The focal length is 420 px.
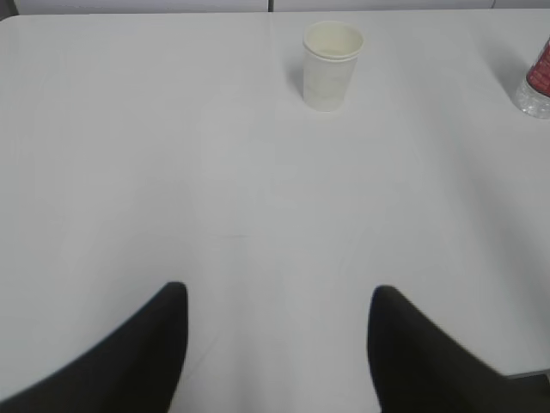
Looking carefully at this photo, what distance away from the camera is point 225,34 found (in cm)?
62.6

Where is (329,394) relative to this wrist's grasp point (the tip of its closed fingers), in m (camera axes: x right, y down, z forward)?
(0.039, 0.120, 0.200)

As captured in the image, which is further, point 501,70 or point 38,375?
point 501,70

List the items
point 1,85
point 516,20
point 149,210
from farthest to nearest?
1. point 516,20
2. point 1,85
3. point 149,210

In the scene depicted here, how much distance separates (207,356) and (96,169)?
0.767 feet

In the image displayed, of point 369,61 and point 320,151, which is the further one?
point 369,61

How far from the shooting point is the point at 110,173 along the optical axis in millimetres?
447

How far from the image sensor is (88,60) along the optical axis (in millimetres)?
569

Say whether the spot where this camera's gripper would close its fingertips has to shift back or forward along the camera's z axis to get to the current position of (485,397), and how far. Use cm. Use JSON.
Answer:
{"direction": "back", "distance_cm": 5.0}

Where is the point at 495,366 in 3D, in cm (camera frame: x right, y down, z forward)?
(17.5, 13.8, 33.9)

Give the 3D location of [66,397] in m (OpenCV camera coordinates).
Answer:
(-0.033, 0.032, 0.067)

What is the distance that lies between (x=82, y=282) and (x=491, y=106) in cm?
51.5

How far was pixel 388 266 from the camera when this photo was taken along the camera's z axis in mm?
392

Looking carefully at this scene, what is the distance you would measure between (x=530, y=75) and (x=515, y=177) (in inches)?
5.87

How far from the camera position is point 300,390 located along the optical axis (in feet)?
1.056

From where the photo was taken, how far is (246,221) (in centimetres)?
41.6

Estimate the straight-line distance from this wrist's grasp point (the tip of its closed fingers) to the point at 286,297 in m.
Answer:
0.255

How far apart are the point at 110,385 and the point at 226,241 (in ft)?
1.085

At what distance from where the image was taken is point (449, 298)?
1.230 feet

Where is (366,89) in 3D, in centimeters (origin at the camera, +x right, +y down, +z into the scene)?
(12.1, -13.7, 56.1)

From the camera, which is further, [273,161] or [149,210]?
[273,161]

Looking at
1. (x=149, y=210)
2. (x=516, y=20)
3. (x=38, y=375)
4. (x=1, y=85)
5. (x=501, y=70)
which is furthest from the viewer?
(x=516, y=20)

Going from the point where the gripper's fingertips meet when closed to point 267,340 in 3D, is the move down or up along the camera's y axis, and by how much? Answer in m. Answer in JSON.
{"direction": "down", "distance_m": 0.088}

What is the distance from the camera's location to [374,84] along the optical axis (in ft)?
1.860

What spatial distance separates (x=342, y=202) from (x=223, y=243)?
0.130 meters

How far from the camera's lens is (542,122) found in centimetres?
53.3

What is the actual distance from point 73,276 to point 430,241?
0.329 metres
